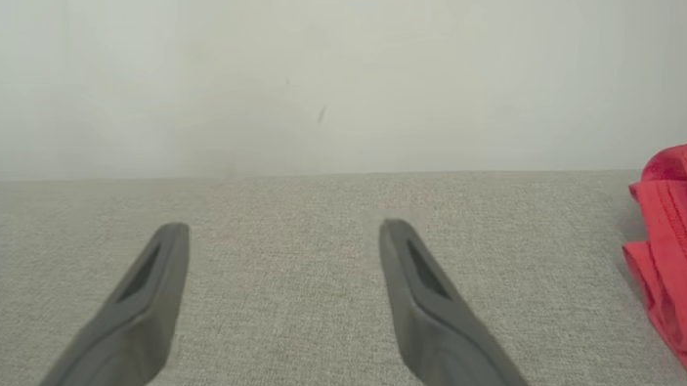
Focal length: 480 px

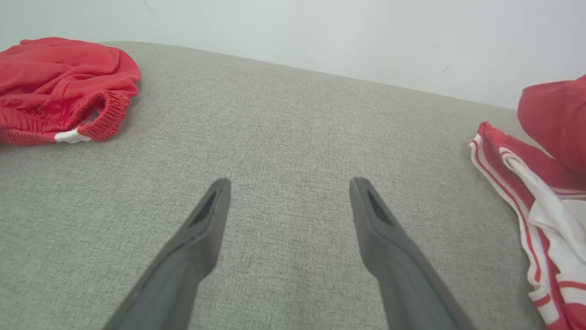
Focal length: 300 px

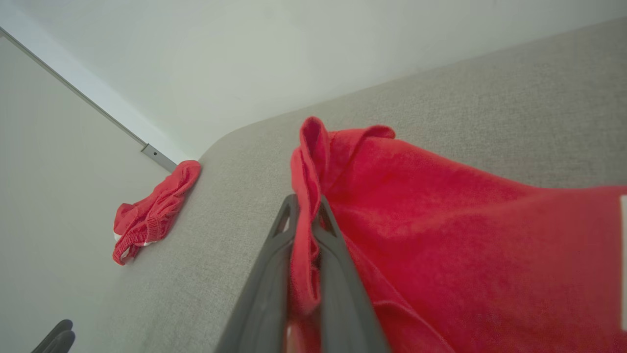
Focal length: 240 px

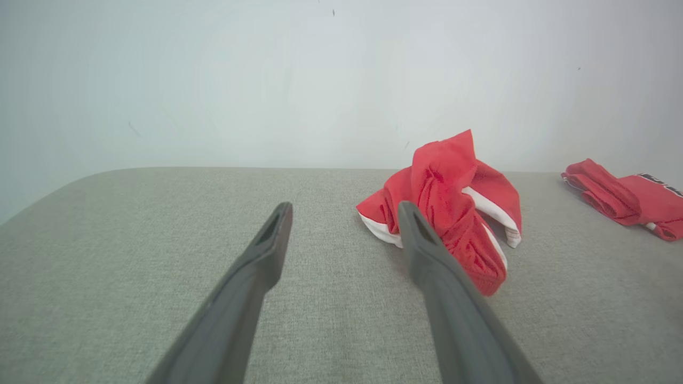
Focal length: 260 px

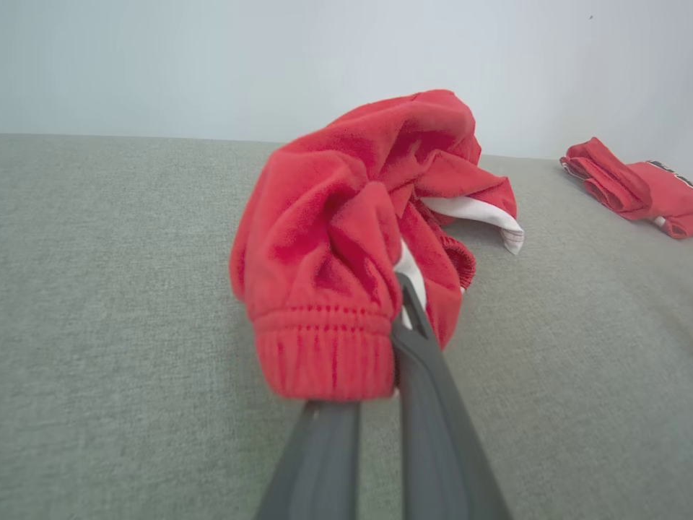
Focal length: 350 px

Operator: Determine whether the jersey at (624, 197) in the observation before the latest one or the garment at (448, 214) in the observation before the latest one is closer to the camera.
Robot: The garment.
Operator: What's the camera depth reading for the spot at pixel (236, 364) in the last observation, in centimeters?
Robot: Roughly 15.9 cm.
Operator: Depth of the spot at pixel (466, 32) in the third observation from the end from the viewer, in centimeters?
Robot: Roughly 35.1 cm.
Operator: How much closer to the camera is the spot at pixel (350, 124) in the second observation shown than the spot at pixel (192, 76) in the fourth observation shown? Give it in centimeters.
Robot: 19.8 cm.
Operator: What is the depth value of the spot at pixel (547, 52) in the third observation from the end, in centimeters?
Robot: Roughly 18.3 cm.
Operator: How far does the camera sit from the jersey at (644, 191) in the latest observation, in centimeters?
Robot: Roughly 34.8 cm.
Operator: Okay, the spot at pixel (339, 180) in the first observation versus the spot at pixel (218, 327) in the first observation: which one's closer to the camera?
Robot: The spot at pixel (218, 327) in the first observation.
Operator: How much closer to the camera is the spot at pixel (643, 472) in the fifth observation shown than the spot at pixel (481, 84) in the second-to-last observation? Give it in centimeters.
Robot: 41.0 cm.
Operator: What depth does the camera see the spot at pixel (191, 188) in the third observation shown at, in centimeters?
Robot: Roughly 49.0 cm.
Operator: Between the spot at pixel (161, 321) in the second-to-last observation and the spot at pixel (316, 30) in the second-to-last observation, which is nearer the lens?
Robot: The spot at pixel (161, 321) in the second-to-last observation.
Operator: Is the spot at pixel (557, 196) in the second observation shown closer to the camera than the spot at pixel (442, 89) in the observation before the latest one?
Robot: Yes.
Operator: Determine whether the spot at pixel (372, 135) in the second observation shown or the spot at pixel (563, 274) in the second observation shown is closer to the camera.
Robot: The spot at pixel (563, 274) in the second observation shown.
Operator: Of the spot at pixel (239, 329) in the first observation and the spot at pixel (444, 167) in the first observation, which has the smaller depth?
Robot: The spot at pixel (239, 329) in the first observation.
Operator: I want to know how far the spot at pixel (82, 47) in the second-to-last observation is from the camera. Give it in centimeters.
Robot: Roughly 44.0 cm.
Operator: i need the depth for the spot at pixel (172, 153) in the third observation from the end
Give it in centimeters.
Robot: Roughly 99.0 cm.
